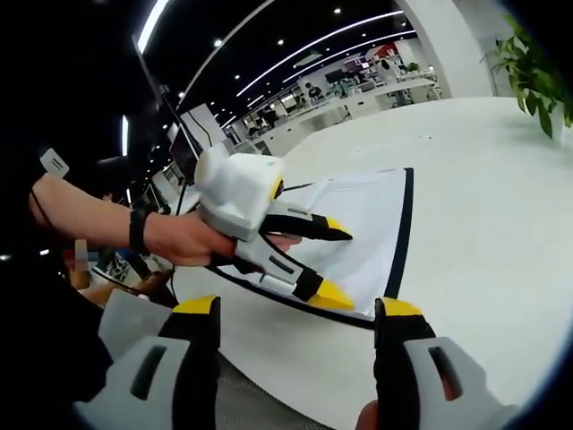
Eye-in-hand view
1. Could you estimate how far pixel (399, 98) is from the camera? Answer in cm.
313.4 cm.
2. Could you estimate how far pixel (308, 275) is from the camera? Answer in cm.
17.7 cm.
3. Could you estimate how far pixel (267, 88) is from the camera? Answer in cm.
462.7 cm.
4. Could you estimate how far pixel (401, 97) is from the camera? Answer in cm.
309.2 cm.
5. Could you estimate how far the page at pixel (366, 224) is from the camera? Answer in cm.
26.7 cm.
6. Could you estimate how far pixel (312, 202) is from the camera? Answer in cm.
40.5 cm.
